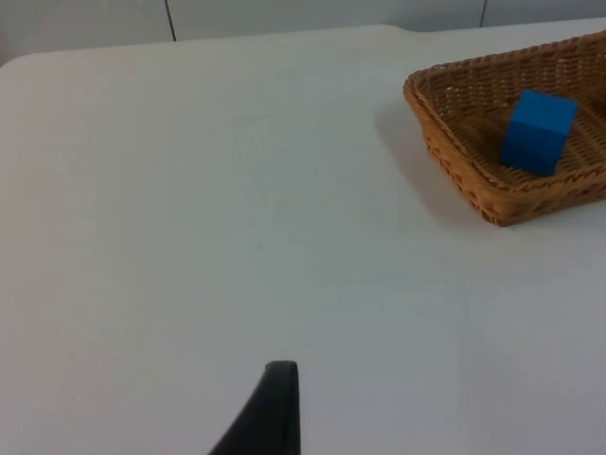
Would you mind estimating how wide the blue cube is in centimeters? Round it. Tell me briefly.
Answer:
Something like 5 cm.
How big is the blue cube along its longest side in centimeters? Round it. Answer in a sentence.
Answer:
My estimate is 7 cm.
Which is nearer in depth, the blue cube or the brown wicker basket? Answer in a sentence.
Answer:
The blue cube is closest.
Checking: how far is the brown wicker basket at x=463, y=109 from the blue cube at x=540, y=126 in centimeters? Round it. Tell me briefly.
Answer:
Somewhere around 11 cm.
